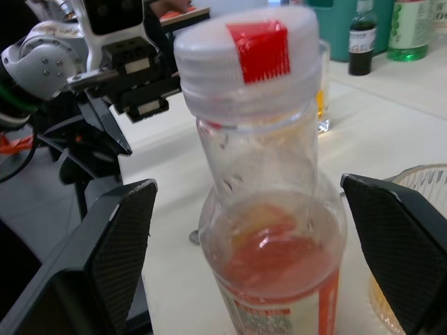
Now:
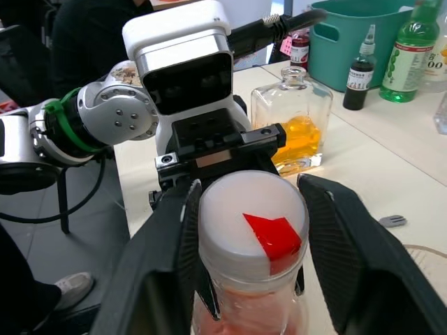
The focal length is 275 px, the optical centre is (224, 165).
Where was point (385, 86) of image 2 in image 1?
[392, 47]
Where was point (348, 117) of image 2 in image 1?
[354, 83]
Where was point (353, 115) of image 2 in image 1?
[360, 80]
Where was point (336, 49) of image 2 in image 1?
[332, 16]
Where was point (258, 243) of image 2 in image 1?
moved
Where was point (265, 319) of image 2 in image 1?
moved
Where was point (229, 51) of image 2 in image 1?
out of view
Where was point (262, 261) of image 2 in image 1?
moved
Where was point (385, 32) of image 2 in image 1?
out of view
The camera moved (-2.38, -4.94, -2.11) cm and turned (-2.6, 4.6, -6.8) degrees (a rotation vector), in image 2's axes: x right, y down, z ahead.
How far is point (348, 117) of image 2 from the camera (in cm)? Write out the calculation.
In image 1: (354, 83)
Lens distortion: small
Without the rotation = (354, 83) rotated by (2.6, -4.6, 6.8) degrees = (339, 87)
Shift in y = 87 - 117 = -30 px
Pixels from centre = 87 - 165 = -78 px
Depth = (focal length × move down - pixels from centre × move ahead) / shift = (275 × (-4.94) - (-78) × (-2.11)) / (-30) = (-1358.5 - 164.58) / (-30) = -1523.08 / (-30) = 50.8 cm
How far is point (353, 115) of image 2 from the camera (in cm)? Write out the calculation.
In image 1: (360, 80)
Lens distortion: small
Without the rotation = (360, 80) rotated by (2.6, -4.6, 6.8) degrees = (345, 85)
Shift in y = 85 - 115 = -30 px
Pixels from centre = 85 - 165 = -80 px
Depth = (focal length × move down - pixels from centre × move ahead) / shift = (275 × (-4.94) - (-80) × (-2.11)) / (-30) = (-1358.5 - 168.8) / (-30) = -1527.3 / (-30) = 50.9 cm
